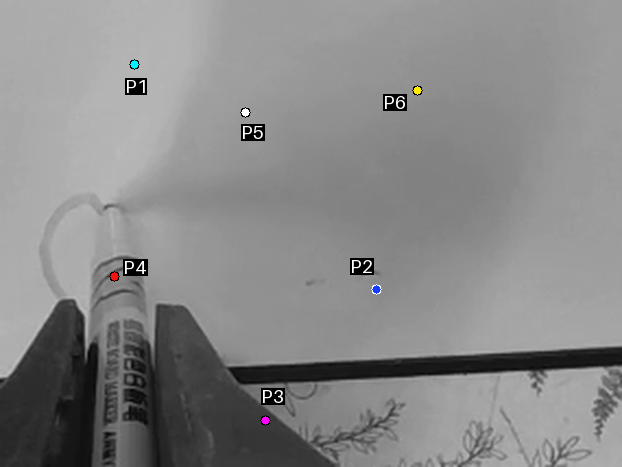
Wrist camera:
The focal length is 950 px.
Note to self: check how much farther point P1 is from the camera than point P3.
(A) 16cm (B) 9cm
B
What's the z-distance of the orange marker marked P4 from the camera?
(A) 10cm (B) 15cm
B
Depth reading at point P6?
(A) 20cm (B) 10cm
A
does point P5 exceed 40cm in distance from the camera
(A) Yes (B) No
B
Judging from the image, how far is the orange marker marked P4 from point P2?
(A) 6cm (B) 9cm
B
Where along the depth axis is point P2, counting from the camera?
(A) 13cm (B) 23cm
B
